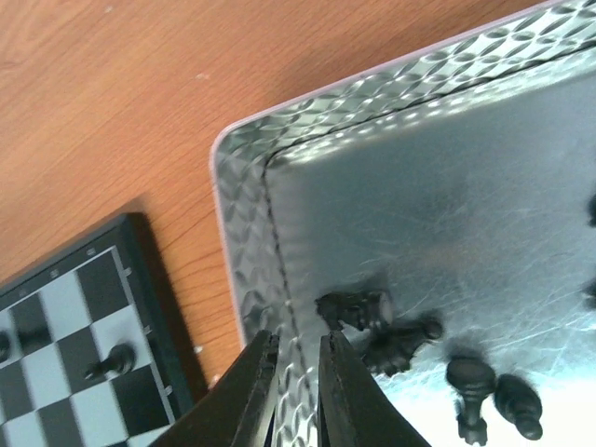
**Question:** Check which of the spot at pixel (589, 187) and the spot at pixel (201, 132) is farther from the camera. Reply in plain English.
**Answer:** The spot at pixel (201, 132) sits farther back.

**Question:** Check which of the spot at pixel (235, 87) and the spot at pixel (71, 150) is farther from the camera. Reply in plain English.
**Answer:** The spot at pixel (71, 150) sits farther back.

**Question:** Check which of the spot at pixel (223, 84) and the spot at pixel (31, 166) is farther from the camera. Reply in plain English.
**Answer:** The spot at pixel (31, 166) sits farther back.

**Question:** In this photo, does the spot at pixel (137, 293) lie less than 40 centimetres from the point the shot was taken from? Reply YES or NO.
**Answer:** YES

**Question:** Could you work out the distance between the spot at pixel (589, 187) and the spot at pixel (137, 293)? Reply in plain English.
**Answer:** Approximately 20.1 centimetres.

